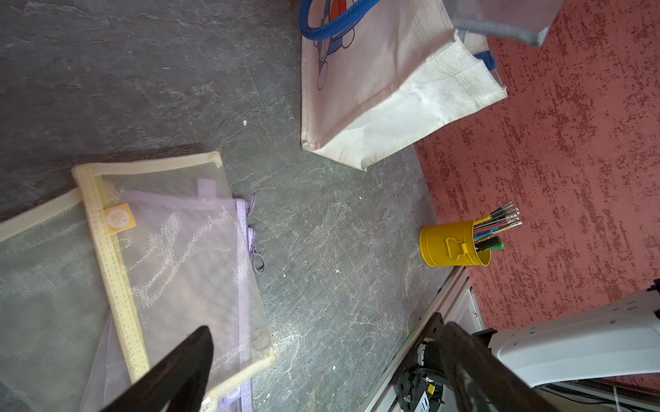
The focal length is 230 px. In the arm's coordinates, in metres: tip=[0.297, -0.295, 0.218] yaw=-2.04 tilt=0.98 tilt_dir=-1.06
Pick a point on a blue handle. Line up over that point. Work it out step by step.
Blue handle: at (349, 18)
Going straight down, the gripper lands at: (203, 300)
Error right in the image ≈ 0.074 m
Error up in the image ≈ 0.279 m
Image right, in the arm's axes = (cos(yaw), sin(yaw)) = (cos(-2.04), sin(-2.04)) = (-0.452, -0.892)
Image up, in the arm's axes = (-sin(yaw), cos(yaw)) = (0.892, -0.452)
Move = error right × image right + error up × image up = 0.074 × (-0.452, -0.892) + 0.279 × (0.892, -0.452) = (0.215, -0.192) m
New position = tip + move = (0.297, -0.295) + (0.215, -0.192) = (0.512, -0.487) m
Distance to move = √(0.215² + (-0.192)²) = 0.288 m
Lined up to begin with (within 0.02 m)? 0.288 ≥ 0.02, so no
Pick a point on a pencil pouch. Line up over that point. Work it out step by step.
Pencil pouch: at (170, 245)
Going straight down, the gripper lands at: (203, 300)
Error right in the image ≈ -0.038 m
Error up in the image ≈ 0.053 m
Image right, in the arm's axes = (cos(yaw), sin(yaw)) = (cos(-2.04), sin(-2.04)) = (-0.452, -0.892)
Image up, in the arm's axes = (-sin(yaw), cos(yaw)) = (0.892, -0.452)
Move = error right × image right + error up × image up = -0.038 × (-0.452, -0.892) + 0.053 × (0.892, -0.452) = (0.064, 0.010) m
New position = tip + move = (0.297, -0.295) + (0.064, 0.010) = (0.361, -0.285) m
Distance to move = √(0.064² + 0.010²) = 0.065 m
Lined up to begin with (within 0.02 m)? 0.065 ≥ 0.02, so no
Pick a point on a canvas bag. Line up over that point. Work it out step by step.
Canvas bag: at (395, 78)
Going straight down, the gripper lands at: (203, 300)
Error right in the image ≈ 0.125 m
Error up in the image ≈ 0.220 m
Image right, in the arm's axes = (cos(yaw), sin(yaw)) = (cos(-2.04), sin(-2.04)) = (-0.452, -0.892)
Image up, in the arm's axes = (-sin(yaw), cos(yaw)) = (0.892, -0.452)
Move = error right × image right + error up × image up = 0.125 × (-0.452, -0.892) + 0.220 × (0.892, -0.452) = (0.140, -0.211) m
New position = tip + move = (0.297, -0.295) + (0.140, -0.211) = (0.437, -0.506) m
Distance to move = √(0.140² + (-0.211)²) = 0.253 m
Lined up to begin with (within 0.02 m)? 0.253 ≥ 0.02, so no
